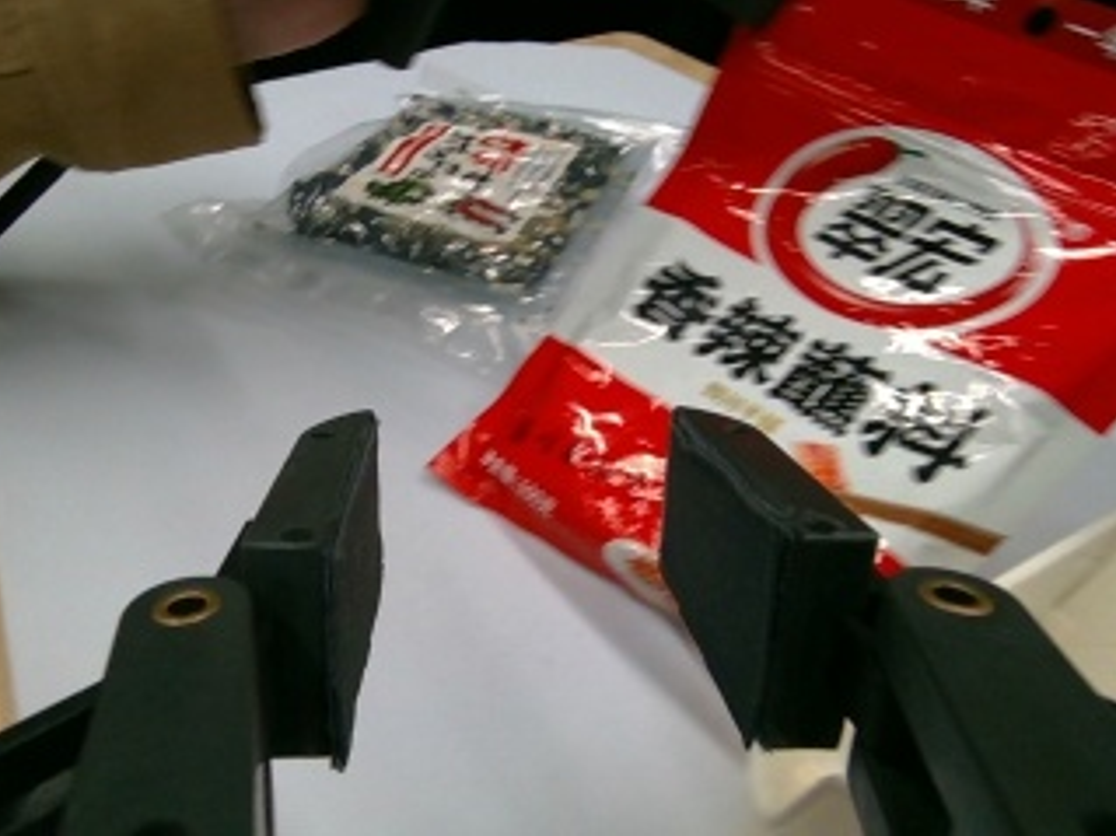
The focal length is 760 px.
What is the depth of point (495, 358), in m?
0.322
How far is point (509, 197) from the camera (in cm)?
40.2
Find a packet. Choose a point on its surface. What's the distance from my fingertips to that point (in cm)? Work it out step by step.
Where the fingertips would meet: at (520, 460), depth ≈ 11.2 cm
Packet: at (897, 281), depth ≈ 22.8 cm
Forward = object depth − fingertip depth = 22.8 − 11.2 = 11.6 cm
Right of the fingertips ≈ 12.3 cm
Down from the fingertips ≈ -4.7 cm
Total distance = √(forward² + right² + down²) = √(11.6² + 12.3² + (-4.7)²) = 17.5 cm
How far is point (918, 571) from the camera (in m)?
0.070
